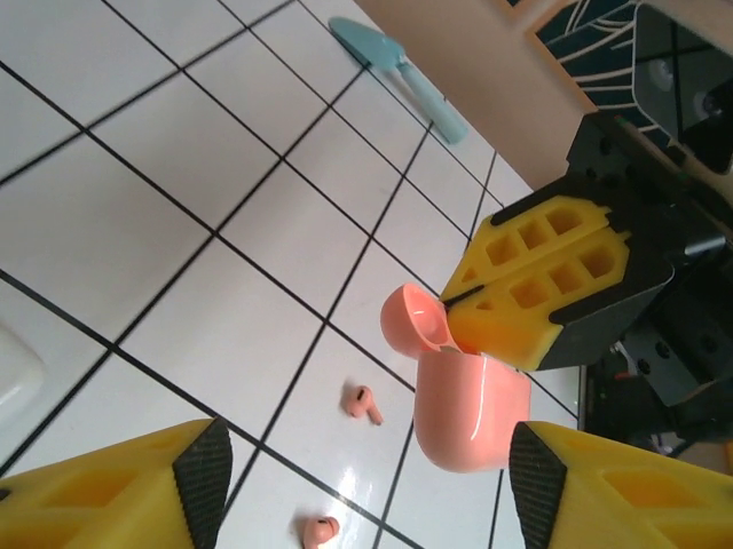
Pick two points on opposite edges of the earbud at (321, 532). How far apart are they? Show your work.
Actual size ≈ 2.0 cm
Edge pixels: (304, 532), (337, 532)
Apparent size = 337 - 304 = 33 px
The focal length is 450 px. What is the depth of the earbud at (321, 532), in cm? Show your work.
Depth = focal length × actual size / apparent size = 450 × 2.0 / 33 = 27.3 cm
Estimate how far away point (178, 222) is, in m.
0.295
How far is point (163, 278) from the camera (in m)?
0.275
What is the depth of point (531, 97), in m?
0.609
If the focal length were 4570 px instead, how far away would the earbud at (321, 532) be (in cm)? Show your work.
Depth = focal length × actual size / apparent size = 4570 × 2.0 / 33 = 277.0 cm
